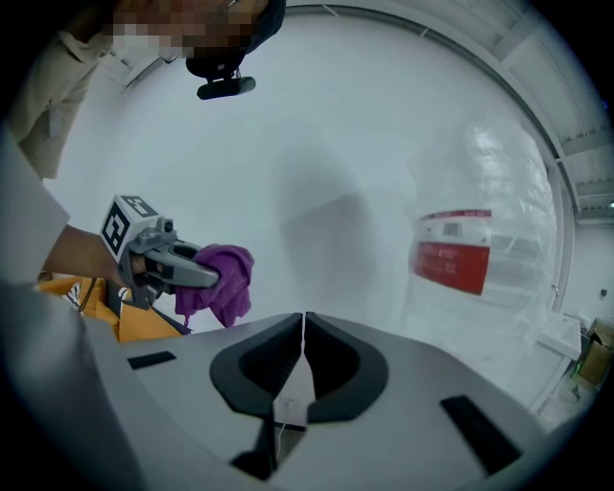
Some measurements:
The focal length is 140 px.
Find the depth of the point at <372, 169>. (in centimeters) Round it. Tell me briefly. The distance from the camera to the point at <372, 169> is 38cm.
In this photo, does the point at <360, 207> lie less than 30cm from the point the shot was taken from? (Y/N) N
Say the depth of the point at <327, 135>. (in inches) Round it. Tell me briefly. Relative to the camera, the point at <327, 135> sits at a depth of 15in.
